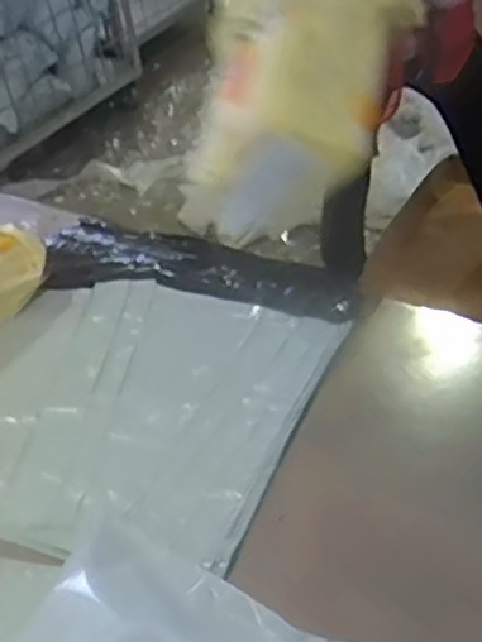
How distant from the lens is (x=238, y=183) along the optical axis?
101.8 cm

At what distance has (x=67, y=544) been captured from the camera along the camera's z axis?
77.9cm

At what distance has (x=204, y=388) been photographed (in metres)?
0.929

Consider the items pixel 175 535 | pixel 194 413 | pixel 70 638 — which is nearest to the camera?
pixel 70 638

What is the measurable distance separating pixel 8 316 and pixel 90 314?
0.105 meters

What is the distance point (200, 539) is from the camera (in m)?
0.760

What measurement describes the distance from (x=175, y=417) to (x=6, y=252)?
0.978 feet

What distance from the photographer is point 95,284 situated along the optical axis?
108.9cm

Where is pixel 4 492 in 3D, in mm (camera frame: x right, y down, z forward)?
(-249, 181, 832)

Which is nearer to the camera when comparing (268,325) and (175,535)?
(175,535)

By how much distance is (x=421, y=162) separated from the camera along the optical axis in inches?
107.04

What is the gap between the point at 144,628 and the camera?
55.6 cm

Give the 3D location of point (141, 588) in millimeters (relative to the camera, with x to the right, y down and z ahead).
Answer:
(-77, 206, 602)

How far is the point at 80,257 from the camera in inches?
44.40

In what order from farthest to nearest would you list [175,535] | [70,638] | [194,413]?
[194,413] > [175,535] > [70,638]

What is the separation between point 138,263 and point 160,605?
614mm

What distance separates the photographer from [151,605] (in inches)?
22.83

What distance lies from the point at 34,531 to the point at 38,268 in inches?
14.67

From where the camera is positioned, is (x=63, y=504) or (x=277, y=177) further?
(x=277, y=177)

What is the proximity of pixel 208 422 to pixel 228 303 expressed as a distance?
187mm

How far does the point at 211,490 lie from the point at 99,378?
220 millimetres

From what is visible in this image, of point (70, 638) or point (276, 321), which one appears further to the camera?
point (276, 321)

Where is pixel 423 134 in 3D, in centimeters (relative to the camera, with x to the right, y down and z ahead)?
(58.1, -59.2, 258.6)
